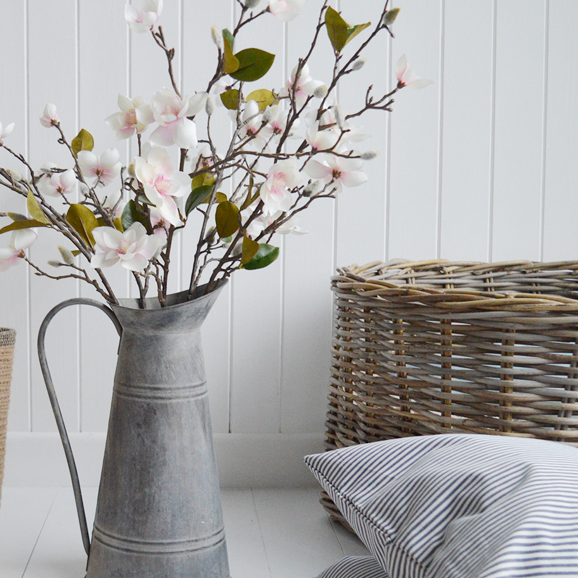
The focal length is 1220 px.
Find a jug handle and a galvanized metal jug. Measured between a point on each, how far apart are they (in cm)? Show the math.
Jug handle: pixel (57, 407), depth ≈ 149.7 cm
Galvanized metal jug: pixel (154, 463), depth ≈ 144.8 cm
Gap in the image plane ≈ 13.6 cm
Depth gap = 149.7 - 144.8 = 4.9 cm
Total distance = sqrt(gap in the image plane^2 + depth gap^2) = sqrt(13.6^2 + 4.9^2) = 14.5 cm
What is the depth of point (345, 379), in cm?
169.6
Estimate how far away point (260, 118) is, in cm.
141.7
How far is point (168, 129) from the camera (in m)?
1.32
